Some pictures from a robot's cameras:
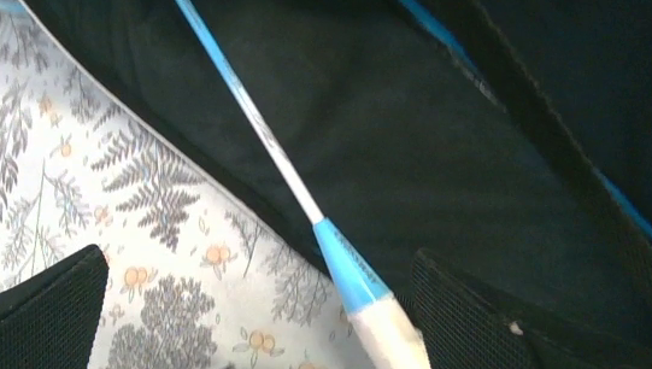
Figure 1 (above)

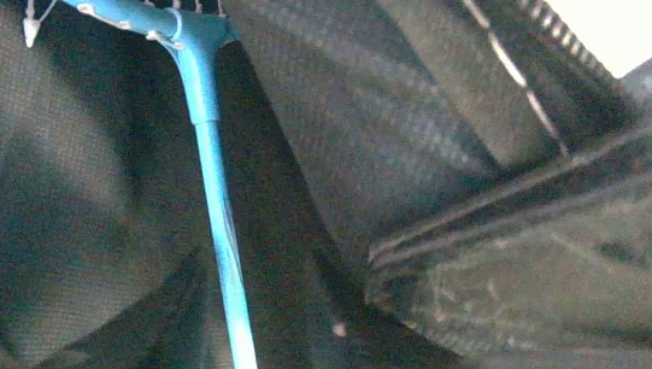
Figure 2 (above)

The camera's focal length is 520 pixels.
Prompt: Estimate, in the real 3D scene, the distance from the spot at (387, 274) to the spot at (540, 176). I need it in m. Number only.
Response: 0.028

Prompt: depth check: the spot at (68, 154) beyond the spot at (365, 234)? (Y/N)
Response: Y

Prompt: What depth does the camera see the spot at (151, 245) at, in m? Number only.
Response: 0.160

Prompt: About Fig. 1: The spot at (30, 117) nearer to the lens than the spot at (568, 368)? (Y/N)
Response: N

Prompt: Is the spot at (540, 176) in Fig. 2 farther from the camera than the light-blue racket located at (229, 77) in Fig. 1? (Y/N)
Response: N

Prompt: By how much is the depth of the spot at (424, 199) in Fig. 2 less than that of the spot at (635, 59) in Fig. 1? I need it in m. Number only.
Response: 0.240

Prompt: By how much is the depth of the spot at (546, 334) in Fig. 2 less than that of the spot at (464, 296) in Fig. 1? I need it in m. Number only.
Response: 0.030

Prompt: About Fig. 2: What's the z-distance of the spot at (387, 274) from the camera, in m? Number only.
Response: 0.085

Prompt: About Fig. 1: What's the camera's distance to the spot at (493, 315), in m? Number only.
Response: 0.099

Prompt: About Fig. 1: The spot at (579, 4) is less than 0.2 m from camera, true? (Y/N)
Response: N

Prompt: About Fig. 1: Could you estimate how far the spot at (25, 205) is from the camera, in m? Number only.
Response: 0.357

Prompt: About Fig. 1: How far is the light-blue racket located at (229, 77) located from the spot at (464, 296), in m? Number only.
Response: 0.268

